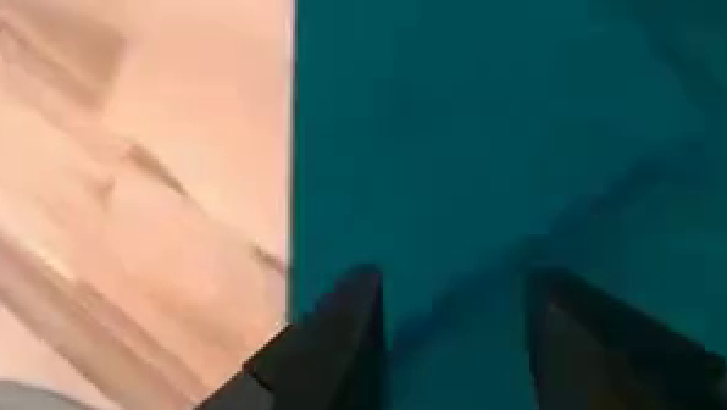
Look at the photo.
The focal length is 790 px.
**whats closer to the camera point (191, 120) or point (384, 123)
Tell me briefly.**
Point (384, 123) is nearer the lens.

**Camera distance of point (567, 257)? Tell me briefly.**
15.2 centimetres, roughly.

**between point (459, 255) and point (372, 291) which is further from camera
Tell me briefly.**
Farther: point (459, 255)

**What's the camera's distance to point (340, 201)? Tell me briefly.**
Looks like 17.3 centimetres.

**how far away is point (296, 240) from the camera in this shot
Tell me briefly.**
It's roughly 17.9 centimetres from the lens.

